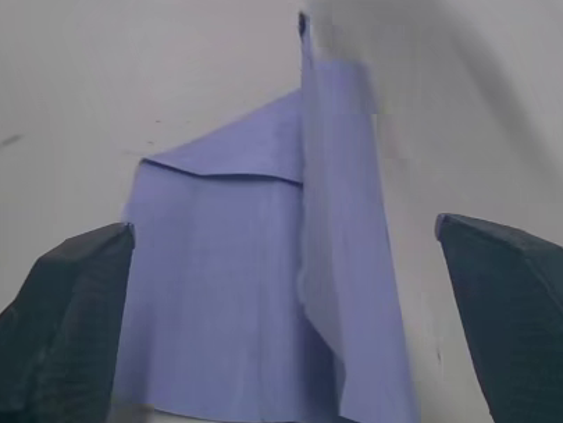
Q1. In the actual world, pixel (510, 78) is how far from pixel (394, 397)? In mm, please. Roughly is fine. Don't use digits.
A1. one hundred seventy millimetres

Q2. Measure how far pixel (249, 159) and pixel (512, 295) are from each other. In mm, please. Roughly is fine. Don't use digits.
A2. one hundred three millimetres

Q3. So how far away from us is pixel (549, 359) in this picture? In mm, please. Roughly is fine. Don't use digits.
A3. seventy-two millimetres

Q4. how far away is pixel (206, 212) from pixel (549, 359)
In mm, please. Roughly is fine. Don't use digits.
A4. one hundred two millimetres

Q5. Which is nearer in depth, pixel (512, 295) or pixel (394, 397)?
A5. pixel (512, 295)

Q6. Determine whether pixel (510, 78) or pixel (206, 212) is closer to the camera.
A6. pixel (206, 212)

